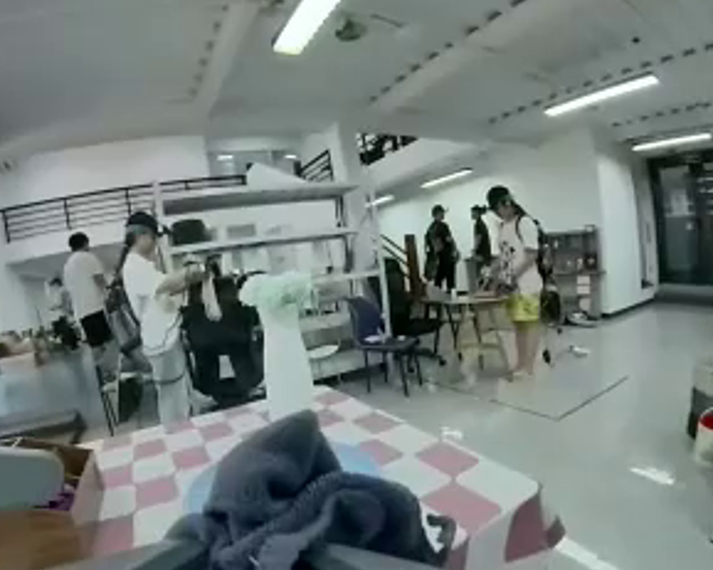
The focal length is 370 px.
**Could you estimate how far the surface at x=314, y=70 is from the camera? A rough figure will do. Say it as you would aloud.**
three hundred seventeen centimetres

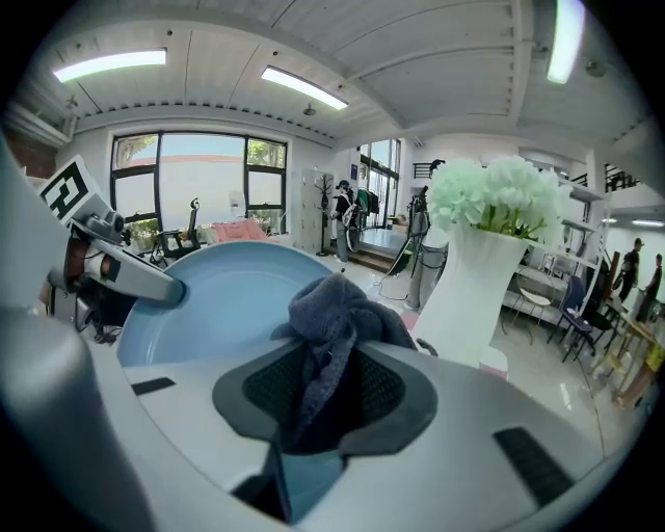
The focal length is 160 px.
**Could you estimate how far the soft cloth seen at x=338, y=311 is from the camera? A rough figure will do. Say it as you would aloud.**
nine centimetres

